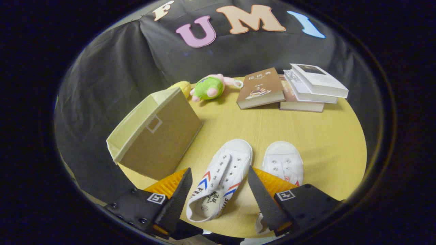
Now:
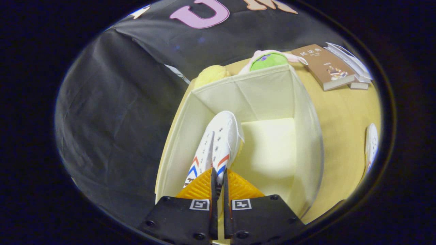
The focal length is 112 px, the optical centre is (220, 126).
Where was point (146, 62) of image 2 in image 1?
[149, 64]
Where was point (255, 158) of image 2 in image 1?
hidden
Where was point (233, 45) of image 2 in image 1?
[211, 66]
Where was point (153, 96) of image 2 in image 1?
[143, 92]
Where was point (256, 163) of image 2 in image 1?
hidden
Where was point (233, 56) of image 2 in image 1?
hidden
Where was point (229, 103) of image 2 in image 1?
hidden
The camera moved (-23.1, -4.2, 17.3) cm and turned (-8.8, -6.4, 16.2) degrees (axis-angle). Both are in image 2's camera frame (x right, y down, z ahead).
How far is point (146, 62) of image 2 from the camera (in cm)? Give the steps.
Match in image 1: (149, 64)
Lens distortion: too large to triangulate
Depth ≈ 52.5 cm
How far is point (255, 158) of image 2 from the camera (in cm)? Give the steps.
Match in image 1: hidden, so can't triangulate
Depth ≈ 24.6 cm
